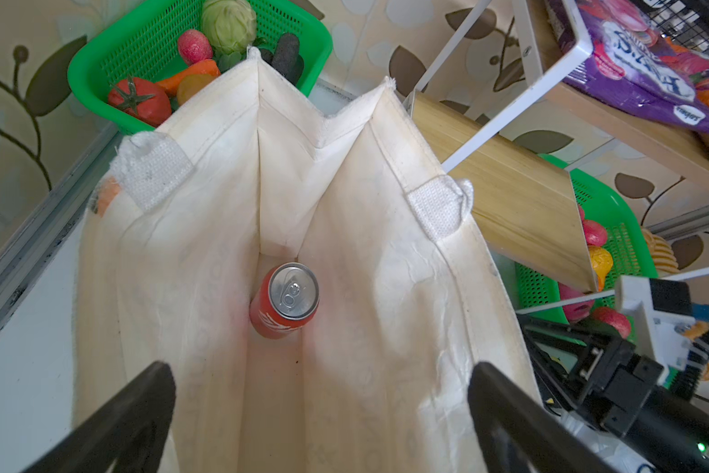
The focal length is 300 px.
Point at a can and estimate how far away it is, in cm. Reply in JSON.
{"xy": [283, 308], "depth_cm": 30.0}
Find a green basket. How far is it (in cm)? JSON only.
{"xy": [135, 47], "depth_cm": 43.1}
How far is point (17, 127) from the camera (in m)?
0.332
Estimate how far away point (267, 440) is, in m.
0.334
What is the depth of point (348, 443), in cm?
29.6
